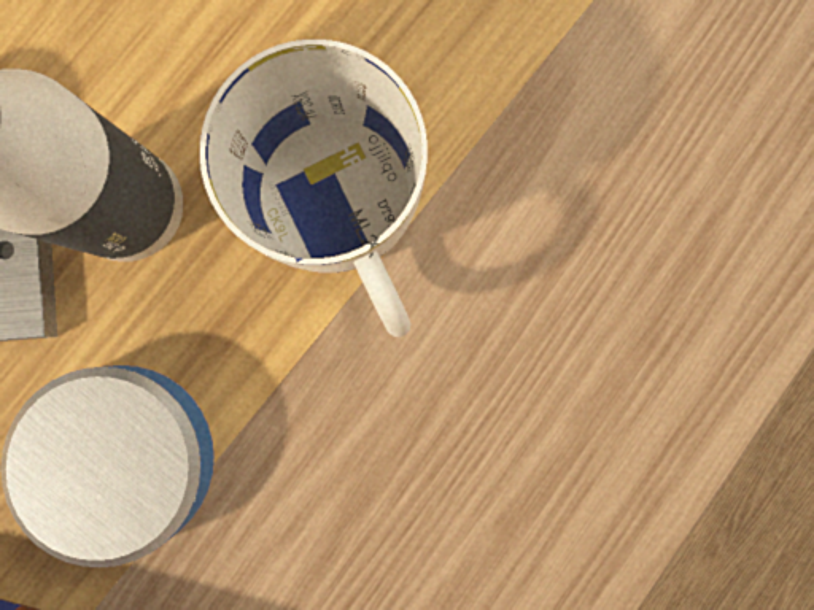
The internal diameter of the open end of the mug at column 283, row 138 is 78 mm.
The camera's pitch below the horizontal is 87°.
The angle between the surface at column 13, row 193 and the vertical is 22°.
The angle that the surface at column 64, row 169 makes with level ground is 68°.
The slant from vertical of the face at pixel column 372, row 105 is 4°.
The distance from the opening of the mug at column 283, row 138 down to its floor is 89 mm.
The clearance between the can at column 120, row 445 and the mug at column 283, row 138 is 74 mm.
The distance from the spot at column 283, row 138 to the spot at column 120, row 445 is 155 mm.
